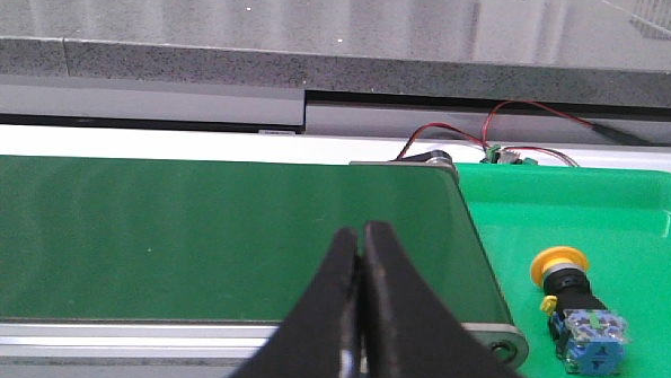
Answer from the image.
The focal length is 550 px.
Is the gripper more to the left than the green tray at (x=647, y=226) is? Yes
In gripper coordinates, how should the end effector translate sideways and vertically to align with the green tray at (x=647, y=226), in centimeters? Right 22.2 centimeters / down 15.9 centimeters
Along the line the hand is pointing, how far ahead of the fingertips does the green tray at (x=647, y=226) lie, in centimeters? 27.3 centimeters
